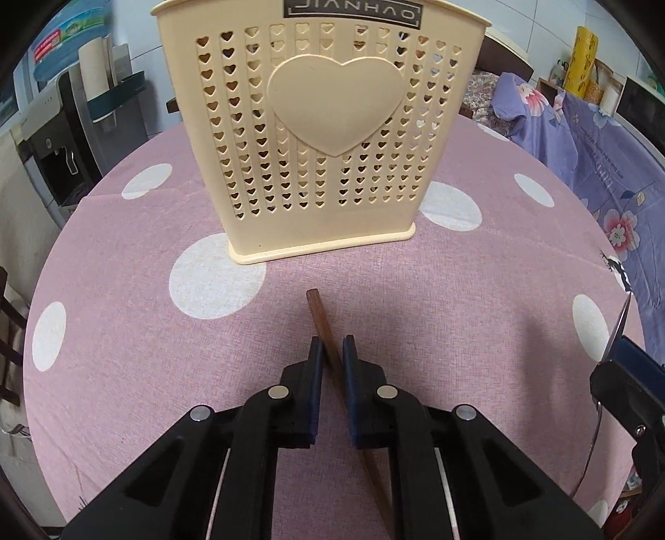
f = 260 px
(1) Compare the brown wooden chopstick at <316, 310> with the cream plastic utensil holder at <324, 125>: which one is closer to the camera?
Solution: cream plastic utensil holder
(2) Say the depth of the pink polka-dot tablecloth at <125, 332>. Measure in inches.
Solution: 4.8
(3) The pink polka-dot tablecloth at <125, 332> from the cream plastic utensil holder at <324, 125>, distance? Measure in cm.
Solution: 16.8
